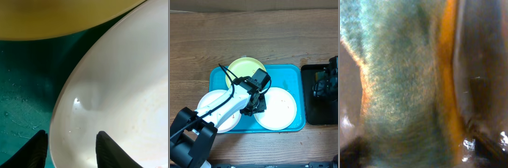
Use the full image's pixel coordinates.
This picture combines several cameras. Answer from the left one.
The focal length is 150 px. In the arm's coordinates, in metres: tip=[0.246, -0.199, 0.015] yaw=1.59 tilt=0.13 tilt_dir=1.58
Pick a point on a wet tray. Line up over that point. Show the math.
Wet tray: at (6, 80)
Spot straight below the gripper: (68, 122)
Offset right in the image ≈ -0.038 m
Offset up in the image ≈ 0.033 m
Image right, in the arm's axes = (cos(yaw), sin(yaw)) = (cos(1.59), sin(1.59)) = (-0.019, 1.000)
Image up, in the arm's axes = (-sin(yaw), cos(yaw)) = (-1.000, -0.019)
Move = offset right × image right + offset up × image up = -0.038 × (-0.019, 1.000) + 0.033 × (-1.000, -0.019) = (-0.032, -0.039) m
Goal = tip + move = (0.246, -0.199) + (-0.032, -0.039) = (0.214, -0.238) m
Distance to move = √((-0.032)² + (-0.039)²) = 0.050 m
Lined up to begin with (within 0.02 m)? 0.050 ≥ 0.02, so no
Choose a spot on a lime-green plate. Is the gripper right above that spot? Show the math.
Lime-green plate: at (38, 18)
Spot straight below the gripper: (68, 122)
Offset right in the image ≈ -0.015 m
Offset up in the image ≈ 0.067 m
Image right, in the arm's axes = (cos(yaw), sin(yaw)) = (cos(1.59), sin(1.59)) = (-0.019, 1.000)
Image up, in the arm's axes = (-sin(yaw), cos(yaw)) = (-1.000, -0.019)
Move = offset right × image right + offset up × image up = -0.015 × (-0.019, 1.000) + 0.067 × (-1.000, -0.019) = (-0.067, -0.016) m
Goal = tip + move = (0.246, -0.199) + (-0.067, -0.016) = (0.179, -0.215) m
Distance to move = √((-0.067)² + (-0.016)²) = 0.069 m
Lined up (within 0.02 m)? 0.069 ≥ 0.02, so no
